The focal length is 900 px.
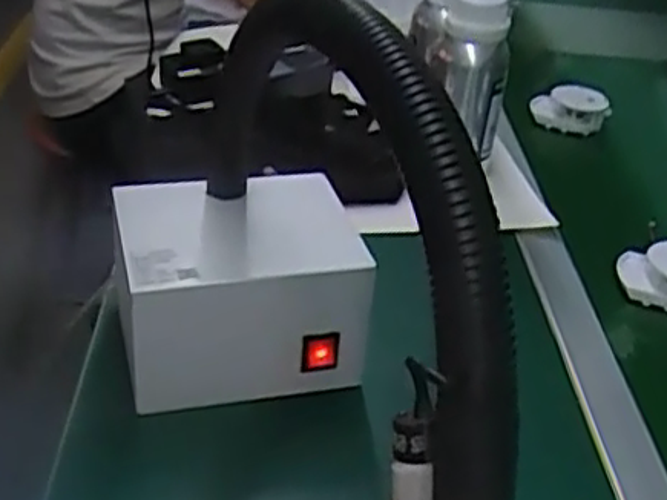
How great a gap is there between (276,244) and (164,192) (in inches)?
3.58

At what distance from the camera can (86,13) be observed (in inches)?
50.68

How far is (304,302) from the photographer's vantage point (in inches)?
22.82

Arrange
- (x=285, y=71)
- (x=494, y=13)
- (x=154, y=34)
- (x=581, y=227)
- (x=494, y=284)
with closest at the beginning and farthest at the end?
(x=494, y=284) < (x=494, y=13) < (x=285, y=71) < (x=581, y=227) < (x=154, y=34)

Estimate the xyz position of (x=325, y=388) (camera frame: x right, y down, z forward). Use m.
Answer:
(-0.005, 0.095, 0.620)

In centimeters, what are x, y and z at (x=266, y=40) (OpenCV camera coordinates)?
(-3.6, -11.3, 48.7)

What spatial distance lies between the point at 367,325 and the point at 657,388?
748 millimetres

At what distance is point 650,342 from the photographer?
1.202 m

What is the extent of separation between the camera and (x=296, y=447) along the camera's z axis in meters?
0.590

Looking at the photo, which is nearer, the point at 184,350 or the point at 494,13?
the point at 184,350

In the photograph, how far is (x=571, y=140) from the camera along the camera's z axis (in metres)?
1.025

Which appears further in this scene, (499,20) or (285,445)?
(499,20)

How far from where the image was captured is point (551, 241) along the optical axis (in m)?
0.819

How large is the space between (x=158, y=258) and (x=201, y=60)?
463 millimetres

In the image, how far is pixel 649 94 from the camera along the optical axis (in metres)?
1.322

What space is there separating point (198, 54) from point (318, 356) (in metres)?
0.485

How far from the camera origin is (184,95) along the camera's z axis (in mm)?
970

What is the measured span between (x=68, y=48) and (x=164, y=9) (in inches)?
6.35

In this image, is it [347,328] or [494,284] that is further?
[347,328]

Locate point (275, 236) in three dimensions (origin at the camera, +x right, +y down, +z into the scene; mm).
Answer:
(-43, -10, 668)

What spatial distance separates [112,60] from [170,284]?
2.817 feet

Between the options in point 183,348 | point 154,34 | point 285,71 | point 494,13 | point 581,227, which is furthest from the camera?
point 154,34

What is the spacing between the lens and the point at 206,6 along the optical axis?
1.175 m
